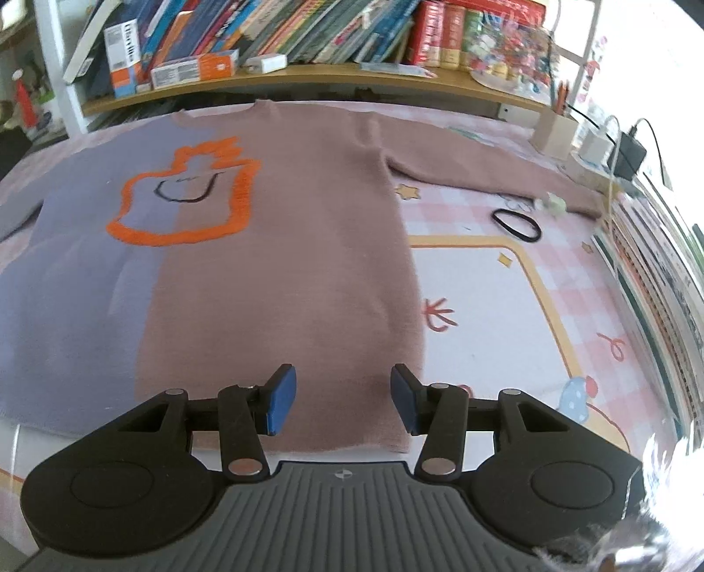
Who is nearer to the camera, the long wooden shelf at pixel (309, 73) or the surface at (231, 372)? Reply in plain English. The surface at (231, 372).
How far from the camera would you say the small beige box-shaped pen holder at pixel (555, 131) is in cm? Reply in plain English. Around 36 cm.
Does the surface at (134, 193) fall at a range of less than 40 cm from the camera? yes
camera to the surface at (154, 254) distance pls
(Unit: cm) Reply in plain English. 23 cm, roughly.
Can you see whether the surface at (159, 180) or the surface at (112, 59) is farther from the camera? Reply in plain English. Probably the surface at (112, 59).
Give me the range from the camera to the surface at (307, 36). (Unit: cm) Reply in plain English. It's about 42 cm away.
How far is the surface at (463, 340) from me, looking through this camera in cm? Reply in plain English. Its depth is about 20 cm.
